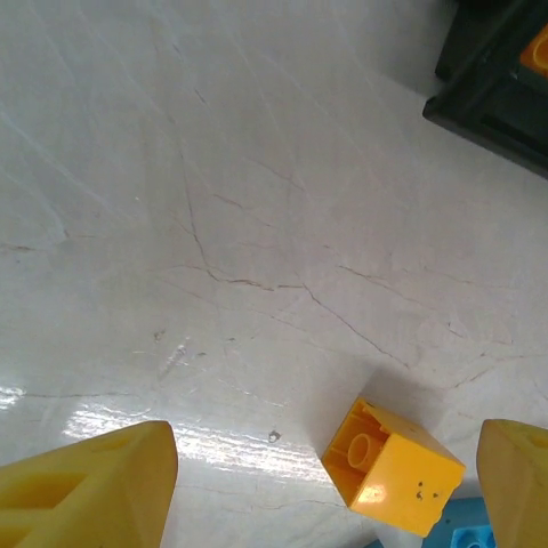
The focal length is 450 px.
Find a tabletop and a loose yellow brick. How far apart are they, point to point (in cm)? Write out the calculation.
Tabletop: pixel (192, 228), depth ~ 15.5 cm
Loose yellow brick: pixel (392, 465), depth ~ 15.9 cm
Gap across the image ~ 10.9 cm
Depth gap = 15.9 - 15.5 = 0.4 cm
Total distance = sqrt(gap across the image**2 + depth gap**2) = sqrt(10.9**2 + 0.4**2) = 10.9 cm
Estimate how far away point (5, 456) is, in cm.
14.7
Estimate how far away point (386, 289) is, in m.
0.183
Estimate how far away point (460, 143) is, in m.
0.183
